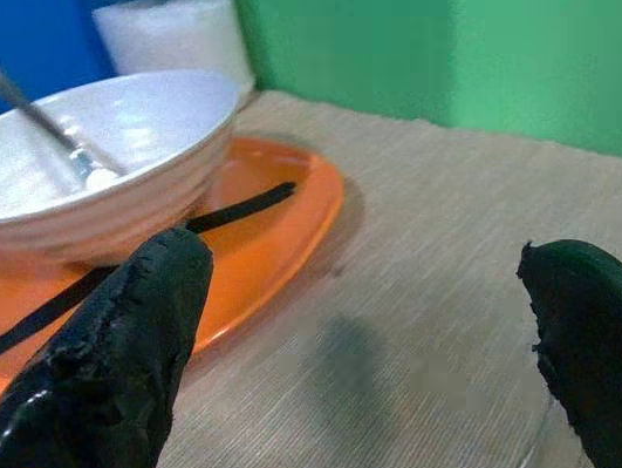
> What's the camera's distance to point (421, 334) in millimeters? Answer in a sentence.
The z-distance from the camera to point (421, 334) is 188 millimetres.
> Judging by depth only, is point (319, 407) nearer to the viewer than point (173, 336)?
No.
> Find the distance between point (272, 337) and the camera. (in millimeters) Answer in a sentence.
Measured from the camera, point (272, 337) is 199 millimetres away.
> What's nearer the camera in this picture, point (479, 313) or point (272, 191)? Answer in a sentence.
Of point (479, 313) and point (272, 191), the shallower in depth is point (479, 313).
> what depth is point (585, 253) at
(in millimeters) Answer in a sentence.
In this image, the depth of point (585, 253) is roughly 81 millimetres.
